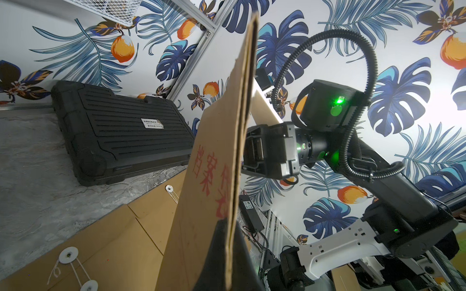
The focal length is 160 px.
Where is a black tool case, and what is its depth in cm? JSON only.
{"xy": [118, 147], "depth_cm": 39.8}
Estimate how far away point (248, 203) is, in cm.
69.0
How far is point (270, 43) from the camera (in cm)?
67.1
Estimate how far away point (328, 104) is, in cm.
22.6
